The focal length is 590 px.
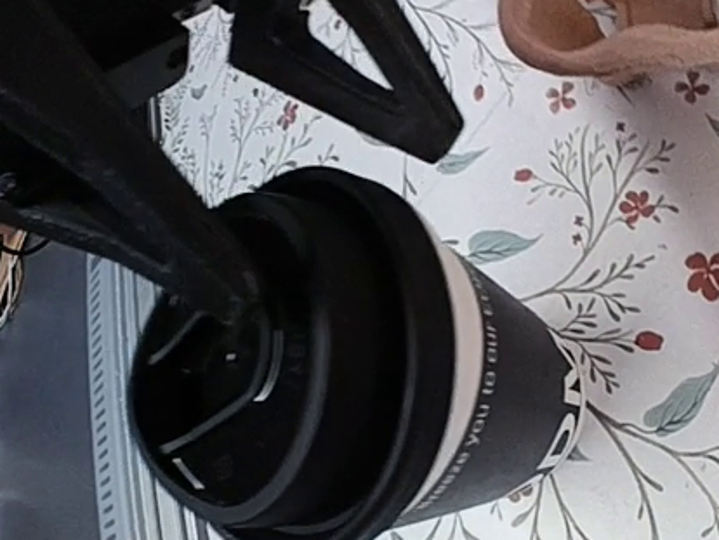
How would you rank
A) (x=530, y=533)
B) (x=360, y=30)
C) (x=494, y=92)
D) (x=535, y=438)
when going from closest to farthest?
(x=360, y=30) → (x=535, y=438) → (x=530, y=533) → (x=494, y=92)

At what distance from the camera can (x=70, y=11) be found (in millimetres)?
116

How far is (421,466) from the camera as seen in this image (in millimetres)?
102

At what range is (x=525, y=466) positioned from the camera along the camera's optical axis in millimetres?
151

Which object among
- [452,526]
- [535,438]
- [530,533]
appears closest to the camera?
[535,438]

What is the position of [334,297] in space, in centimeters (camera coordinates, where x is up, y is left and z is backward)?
(-0.5, 0.4, -9.9)

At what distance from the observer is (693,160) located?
18.0 cm

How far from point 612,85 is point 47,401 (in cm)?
53.7

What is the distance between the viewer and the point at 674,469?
0.525ft

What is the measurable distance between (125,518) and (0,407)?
1.311 feet

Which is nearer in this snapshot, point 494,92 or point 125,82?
point 125,82

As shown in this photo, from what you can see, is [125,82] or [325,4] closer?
[125,82]

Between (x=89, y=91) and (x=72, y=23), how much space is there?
5.2 centimetres

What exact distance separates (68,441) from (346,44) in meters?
0.39

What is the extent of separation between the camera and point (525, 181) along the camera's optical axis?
0.744ft

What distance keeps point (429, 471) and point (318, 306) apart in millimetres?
37

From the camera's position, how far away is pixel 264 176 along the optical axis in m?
0.35

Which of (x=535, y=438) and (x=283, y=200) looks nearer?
(x=283, y=200)

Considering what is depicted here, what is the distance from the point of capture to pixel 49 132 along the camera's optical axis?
8.4cm

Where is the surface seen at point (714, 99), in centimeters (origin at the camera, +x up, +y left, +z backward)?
(5.9, -12.6, -17.8)

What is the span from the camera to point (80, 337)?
1.589 ft

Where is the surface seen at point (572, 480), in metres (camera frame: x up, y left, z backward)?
(-0.069, -0.073, -0.182)

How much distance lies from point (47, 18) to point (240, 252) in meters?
0.05
